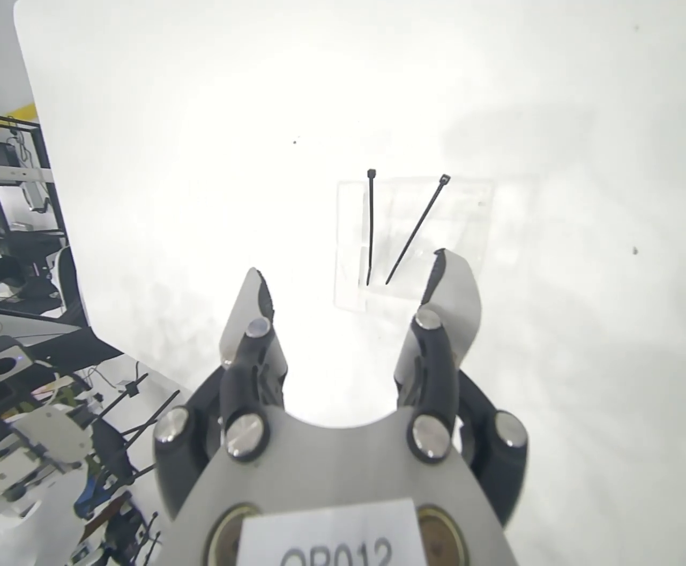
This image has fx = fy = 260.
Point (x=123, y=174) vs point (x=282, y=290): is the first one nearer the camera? No
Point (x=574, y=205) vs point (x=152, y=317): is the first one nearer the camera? Yes
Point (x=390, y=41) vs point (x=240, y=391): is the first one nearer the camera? No
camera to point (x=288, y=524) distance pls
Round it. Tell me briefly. From where the picture was taken, point (x=288, y=524) is about 4 centimetres away.
